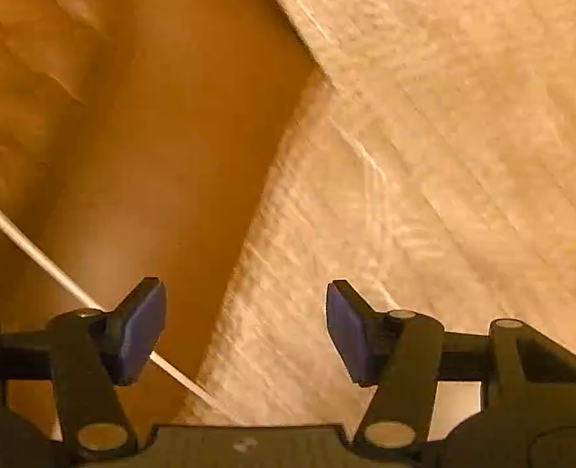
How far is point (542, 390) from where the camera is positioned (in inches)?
2.59

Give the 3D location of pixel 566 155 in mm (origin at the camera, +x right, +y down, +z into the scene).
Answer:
(208, -55, 317)

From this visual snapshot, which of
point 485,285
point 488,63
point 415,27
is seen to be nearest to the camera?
point 485,285

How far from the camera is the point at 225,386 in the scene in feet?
1.70

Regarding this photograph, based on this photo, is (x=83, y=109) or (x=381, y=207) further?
(x=83, y=109)

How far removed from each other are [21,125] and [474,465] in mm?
614

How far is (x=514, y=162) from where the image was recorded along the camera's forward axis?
13.91 inches

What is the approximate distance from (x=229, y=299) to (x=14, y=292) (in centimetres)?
25.4

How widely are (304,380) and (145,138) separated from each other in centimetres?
33.6

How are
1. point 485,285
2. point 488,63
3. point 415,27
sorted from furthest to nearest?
point 415,27 > point 488,63 > point 485,285

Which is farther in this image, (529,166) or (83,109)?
(83,109)

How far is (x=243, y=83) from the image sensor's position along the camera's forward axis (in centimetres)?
59.9

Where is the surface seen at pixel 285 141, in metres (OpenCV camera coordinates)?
(-0.002, -0.115, 0.603)

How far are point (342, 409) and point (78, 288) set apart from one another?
31.9 cm

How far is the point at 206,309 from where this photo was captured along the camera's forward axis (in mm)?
548

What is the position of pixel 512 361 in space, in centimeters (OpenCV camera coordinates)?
(4.0, 2.3, 7.8)

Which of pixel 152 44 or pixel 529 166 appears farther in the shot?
pixel 152 44

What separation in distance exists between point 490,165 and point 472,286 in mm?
102

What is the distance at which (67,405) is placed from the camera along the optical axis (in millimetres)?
63

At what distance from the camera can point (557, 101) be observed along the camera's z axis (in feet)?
1.10

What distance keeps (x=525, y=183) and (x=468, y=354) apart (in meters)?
0.30

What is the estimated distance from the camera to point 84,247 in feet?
1.72

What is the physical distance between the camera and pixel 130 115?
56.9cm
